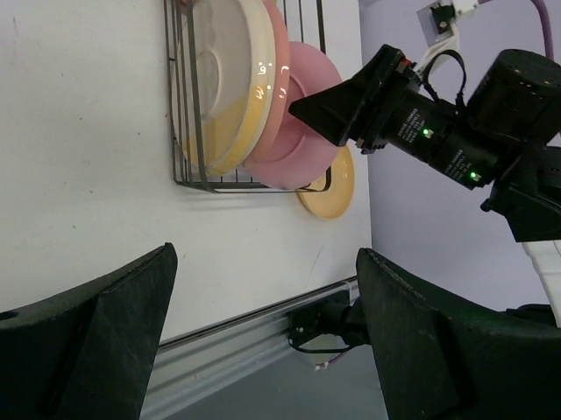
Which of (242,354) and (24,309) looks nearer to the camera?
(24,309)

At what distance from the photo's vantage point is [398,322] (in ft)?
0.320

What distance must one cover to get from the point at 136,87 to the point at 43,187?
173 mm

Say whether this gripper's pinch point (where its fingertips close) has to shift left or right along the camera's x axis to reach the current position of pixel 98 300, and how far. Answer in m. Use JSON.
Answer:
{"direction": "left", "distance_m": 0.040}

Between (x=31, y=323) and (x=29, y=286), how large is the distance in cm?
36.8

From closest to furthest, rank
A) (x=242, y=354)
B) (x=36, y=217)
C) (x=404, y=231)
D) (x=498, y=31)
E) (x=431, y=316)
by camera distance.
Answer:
(x=431, y=316)
(x=36, y=217)
(x=242, y=354)
(x=498, y=31)
(x=404, y=231)

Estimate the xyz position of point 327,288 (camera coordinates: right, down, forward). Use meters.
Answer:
(0.104, 0.165, 0.746)

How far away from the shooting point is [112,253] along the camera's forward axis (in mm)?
423

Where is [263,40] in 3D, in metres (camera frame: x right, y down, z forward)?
(-0.015, -0.165, 0.328)

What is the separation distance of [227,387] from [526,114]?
53.0 cm

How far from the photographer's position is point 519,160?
0.940ft

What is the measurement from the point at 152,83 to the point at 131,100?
0.132 ft

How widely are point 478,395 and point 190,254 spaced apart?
472 mm

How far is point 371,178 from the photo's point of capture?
3.061 ft

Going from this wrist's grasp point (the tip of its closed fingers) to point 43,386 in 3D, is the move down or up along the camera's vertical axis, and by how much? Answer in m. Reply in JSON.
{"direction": "down", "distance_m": 0.017}

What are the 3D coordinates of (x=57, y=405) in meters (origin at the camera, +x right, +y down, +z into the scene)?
(-0.048, 0.041, 0.073)

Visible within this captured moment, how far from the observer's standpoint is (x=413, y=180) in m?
0.856

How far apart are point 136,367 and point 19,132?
1.186 ft

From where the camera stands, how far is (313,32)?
731mm

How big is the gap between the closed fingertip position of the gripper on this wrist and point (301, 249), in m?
0.541

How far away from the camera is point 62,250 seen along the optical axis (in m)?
0.383

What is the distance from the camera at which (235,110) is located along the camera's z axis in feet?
1.107

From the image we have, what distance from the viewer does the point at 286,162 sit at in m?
0.417

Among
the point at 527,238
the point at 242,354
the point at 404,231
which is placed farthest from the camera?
the point at 404,231

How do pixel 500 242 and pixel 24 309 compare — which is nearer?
pixel 24 309

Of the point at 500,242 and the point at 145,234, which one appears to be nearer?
the point at 145,234

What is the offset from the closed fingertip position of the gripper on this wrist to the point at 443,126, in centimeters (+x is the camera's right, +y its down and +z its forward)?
(15.7, -9.6, 16.3)
